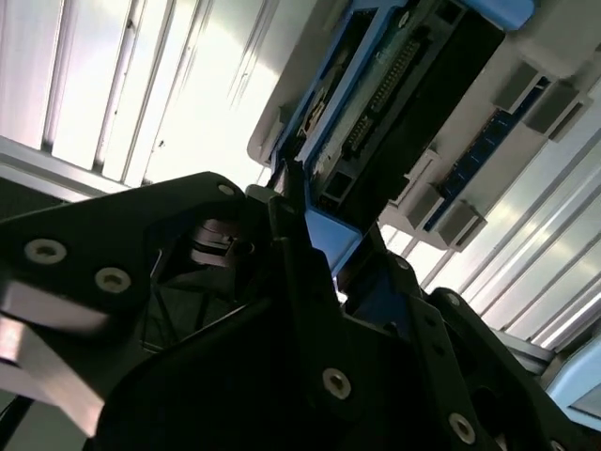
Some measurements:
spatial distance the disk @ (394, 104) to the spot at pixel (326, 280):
0.054 metres.
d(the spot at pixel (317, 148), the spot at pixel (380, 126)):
0.036 metres.
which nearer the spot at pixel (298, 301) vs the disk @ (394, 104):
The spot at pixel (298, 301).
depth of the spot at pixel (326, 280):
0.088 metres.
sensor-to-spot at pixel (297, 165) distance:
0.148 metres.
